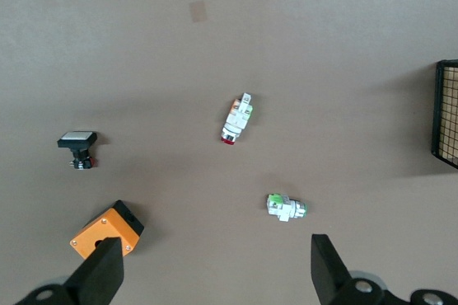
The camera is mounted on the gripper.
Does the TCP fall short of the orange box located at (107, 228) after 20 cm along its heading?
Yes
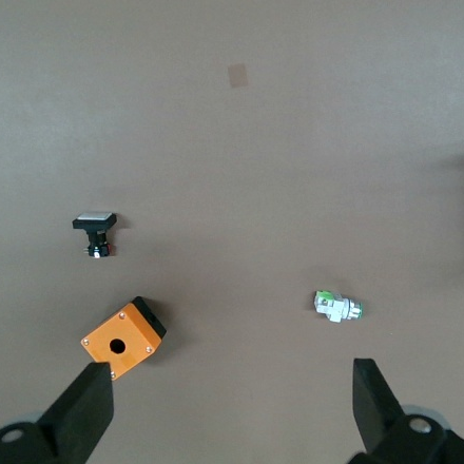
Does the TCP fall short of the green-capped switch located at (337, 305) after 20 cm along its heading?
Yes
